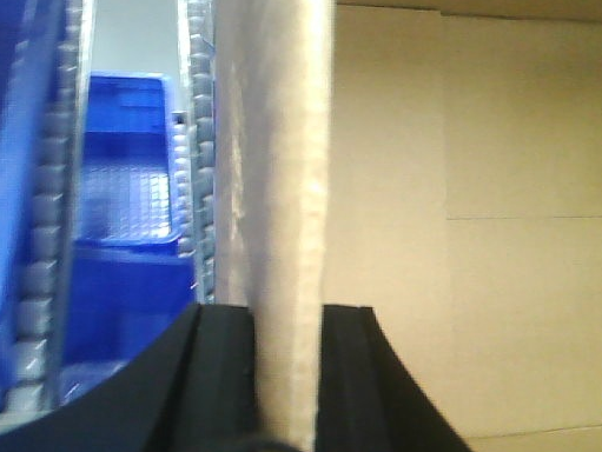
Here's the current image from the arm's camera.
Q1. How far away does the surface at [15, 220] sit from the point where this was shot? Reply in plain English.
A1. From the lens, the surface at [15, 220] is about 12.9 inches away.

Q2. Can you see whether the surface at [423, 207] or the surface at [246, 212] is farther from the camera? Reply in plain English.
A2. Measured from the camera, the farther of the surface at [423, 207] and the surface at [246, 212] is the surface at [423, 207].

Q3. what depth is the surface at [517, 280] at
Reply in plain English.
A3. The distance from the camera to the surface at [517, 280] is 14.3 inches.

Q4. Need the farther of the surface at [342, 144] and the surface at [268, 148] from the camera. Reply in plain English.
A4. Of the surface at [342, 144] and the surface at [268, 148], the more remote from the camera is the surface at [342, 144].

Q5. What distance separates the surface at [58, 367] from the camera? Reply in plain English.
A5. Along the camera's viewing axis, the surface at [58, 367] is 16.9 inches out.

